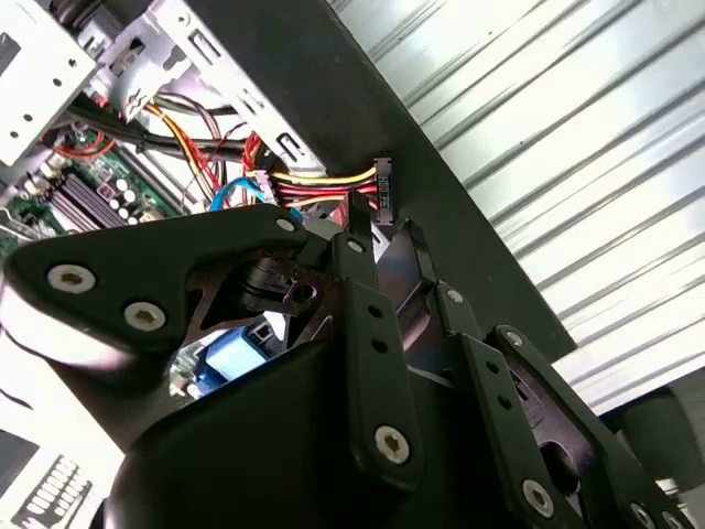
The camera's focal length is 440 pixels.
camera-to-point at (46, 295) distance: 6 cm.
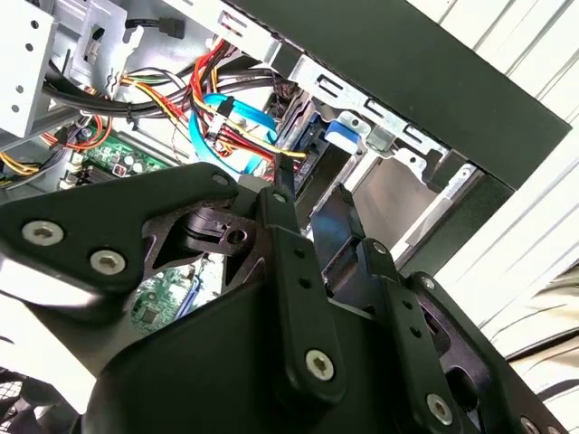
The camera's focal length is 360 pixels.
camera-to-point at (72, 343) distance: 6 cm.
